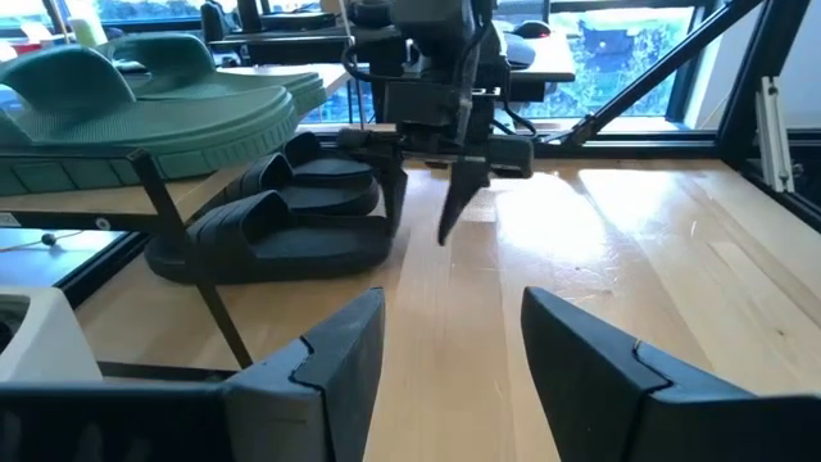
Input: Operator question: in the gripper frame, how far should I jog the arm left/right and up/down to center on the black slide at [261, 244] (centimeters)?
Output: 16.2 cm left, 9.4 cm down.
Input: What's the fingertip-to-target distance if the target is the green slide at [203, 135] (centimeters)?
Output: Approximately 18.2 cm.
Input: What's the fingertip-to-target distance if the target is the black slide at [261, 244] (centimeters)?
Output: Approximately 34.1 cm.
